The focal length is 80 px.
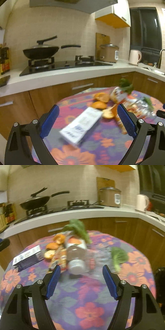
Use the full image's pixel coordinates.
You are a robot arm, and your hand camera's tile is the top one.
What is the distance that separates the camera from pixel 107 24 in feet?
3.530

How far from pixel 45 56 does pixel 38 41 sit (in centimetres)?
15.8

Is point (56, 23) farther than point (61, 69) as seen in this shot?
Yes

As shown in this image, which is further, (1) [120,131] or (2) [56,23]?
(2) [56,23]

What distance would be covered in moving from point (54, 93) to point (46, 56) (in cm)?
33.4

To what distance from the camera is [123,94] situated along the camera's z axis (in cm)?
27.1

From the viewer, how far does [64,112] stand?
28.2cm

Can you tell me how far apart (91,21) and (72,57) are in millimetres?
657

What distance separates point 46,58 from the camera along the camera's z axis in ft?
1.885

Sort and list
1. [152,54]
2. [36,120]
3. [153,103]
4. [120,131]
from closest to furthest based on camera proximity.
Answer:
[36,120]
[120,131]
[153,103]
[152,54]

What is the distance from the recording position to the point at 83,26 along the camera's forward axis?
0.892 metres

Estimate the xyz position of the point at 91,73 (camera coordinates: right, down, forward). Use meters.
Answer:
(0.052, -0.056, 0.460)

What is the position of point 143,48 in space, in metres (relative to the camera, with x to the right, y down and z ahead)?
(1.169, -0.675, 1.062)

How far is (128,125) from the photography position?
0.222ft

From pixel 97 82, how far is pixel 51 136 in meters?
0.435

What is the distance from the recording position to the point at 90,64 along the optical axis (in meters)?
0.598

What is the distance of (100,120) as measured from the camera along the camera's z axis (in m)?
0.244
